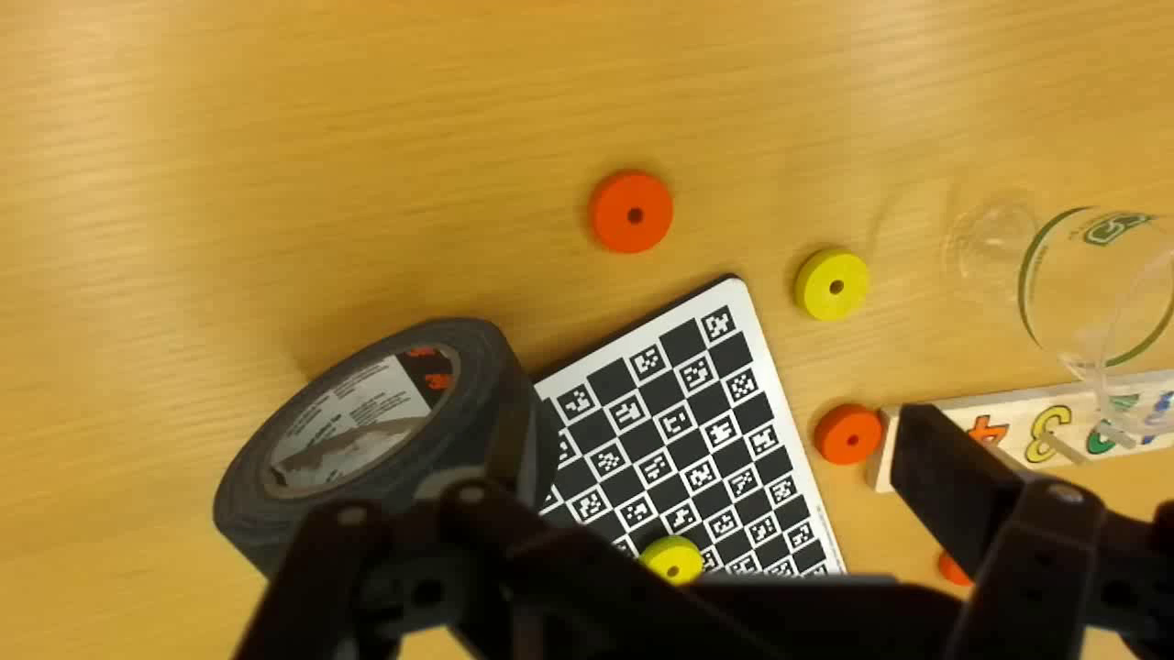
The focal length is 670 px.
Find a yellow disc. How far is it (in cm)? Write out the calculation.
Location: (833, 273)
Endpoints: (809, 312), (855, 255)
Span in pixels = sqrt((855 - 809)^2 + (312 - 255)^2) = 73 px
Physical span ≈ 3.5 cm
Distance from the camera = focal length * physical span / span in pixels = 670 * 3.5 / 73 = 32.1 cm
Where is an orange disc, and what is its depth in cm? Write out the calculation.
Location: (634, 200)
Endpoints: (632, 171), (632, 252)
Span in pixels = 252 - 171 = 81 px
Physical span ≈ 3.6 cm
Distance from the camera = focal length * physical span / span in pixels = 670 * 3.6 / 81 = 29.8 cm
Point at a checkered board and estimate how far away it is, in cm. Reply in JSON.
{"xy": [682, 461], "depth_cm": 35.7}
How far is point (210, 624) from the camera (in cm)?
35.2
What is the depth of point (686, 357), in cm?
33.1
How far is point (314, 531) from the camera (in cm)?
10.3
